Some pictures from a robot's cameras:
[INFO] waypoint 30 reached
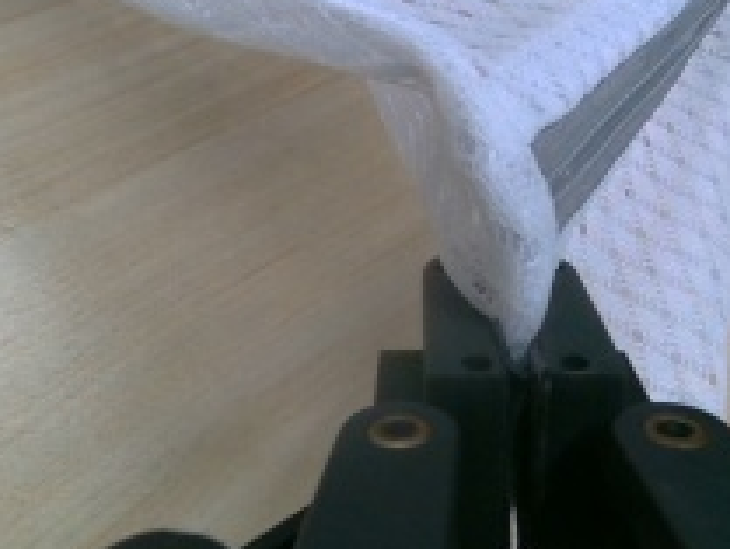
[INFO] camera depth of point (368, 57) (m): 0.09
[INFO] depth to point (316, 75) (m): 0.16
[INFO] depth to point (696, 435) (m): 0.07
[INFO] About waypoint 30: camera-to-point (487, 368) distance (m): 0.08
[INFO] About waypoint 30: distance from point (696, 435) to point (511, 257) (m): 0.03
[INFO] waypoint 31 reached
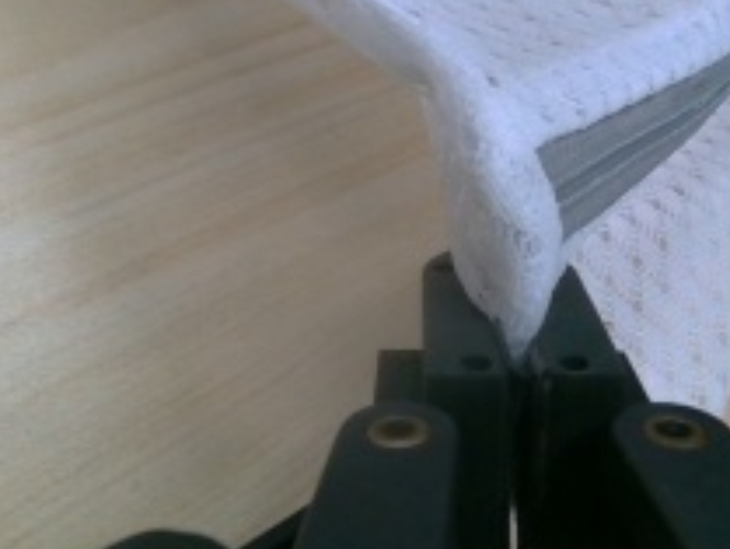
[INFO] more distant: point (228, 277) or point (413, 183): point (413, 183)
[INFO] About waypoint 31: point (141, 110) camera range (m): 0.14
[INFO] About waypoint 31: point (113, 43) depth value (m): 0.14
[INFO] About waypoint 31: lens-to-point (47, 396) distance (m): 0.12
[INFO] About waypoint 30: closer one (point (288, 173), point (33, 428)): point (33, 428)
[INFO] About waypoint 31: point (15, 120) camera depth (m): 0.13
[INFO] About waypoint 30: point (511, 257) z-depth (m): 0.09
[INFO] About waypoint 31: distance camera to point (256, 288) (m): 0.14
